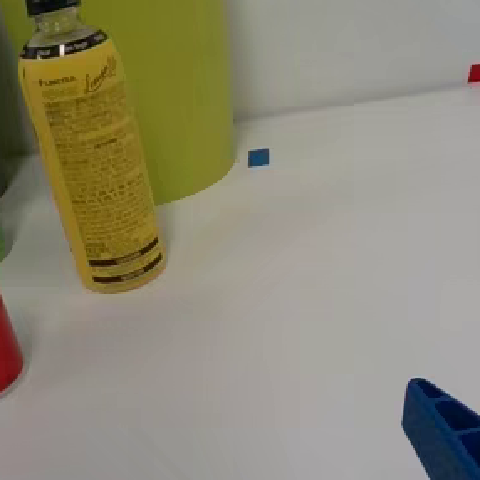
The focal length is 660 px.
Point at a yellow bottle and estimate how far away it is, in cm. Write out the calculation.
Position in the image: (74, 91)
Edge pixels: (39, 142), (133, 118)
Span in the image = sqrt((133 - 39)**2 + (142 - 118)**2) = 97 px
Actual span ~ 6.0 cm
Distance from the camera = focal length * actual span / span in the image = 660 * 6.0 / 97 = 40.8 cm
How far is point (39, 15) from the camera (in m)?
0.380
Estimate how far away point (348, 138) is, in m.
0.606
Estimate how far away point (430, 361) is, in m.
0.337
